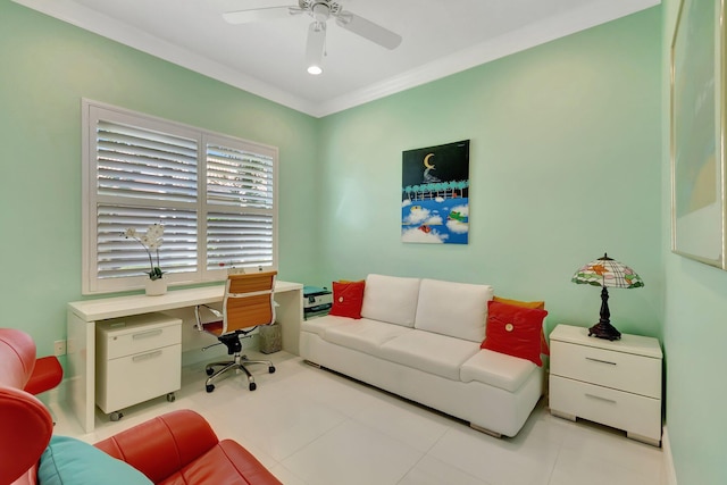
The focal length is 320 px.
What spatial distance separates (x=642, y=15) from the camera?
2326 mm

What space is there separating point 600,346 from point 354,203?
2842 mm

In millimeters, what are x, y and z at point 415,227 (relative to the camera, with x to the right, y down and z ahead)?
(561, -160, 3518)

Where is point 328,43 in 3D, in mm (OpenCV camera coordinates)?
(-322, -1850, 3016)

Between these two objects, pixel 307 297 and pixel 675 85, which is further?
pixel 307 297

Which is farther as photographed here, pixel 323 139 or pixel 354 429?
pixel 323 139

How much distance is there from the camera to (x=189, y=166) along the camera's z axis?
10.6 feet

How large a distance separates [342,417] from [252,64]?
3.46 m

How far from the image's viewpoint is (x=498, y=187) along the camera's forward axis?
2994mm

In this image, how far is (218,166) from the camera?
137 inches

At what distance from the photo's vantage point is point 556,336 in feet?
7.62

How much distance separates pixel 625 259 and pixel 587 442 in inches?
51.4

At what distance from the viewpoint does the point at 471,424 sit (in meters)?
2.23

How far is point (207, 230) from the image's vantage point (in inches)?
134

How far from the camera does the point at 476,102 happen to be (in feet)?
10.2

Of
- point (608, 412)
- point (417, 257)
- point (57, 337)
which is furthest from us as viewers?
point (417, 257)

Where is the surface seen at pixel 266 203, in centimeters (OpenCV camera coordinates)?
(-118, -47, 393)

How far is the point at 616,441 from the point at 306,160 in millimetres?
4104

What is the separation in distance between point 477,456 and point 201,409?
6.58 feet

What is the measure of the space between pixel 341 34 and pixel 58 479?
3242 millimetres

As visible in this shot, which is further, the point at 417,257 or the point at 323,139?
the point at 323,139

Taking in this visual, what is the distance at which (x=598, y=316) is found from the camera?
253 cm

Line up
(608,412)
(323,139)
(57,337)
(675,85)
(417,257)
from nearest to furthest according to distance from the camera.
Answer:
(675,85), (608,412), (57,337), (417,257), (323,139)
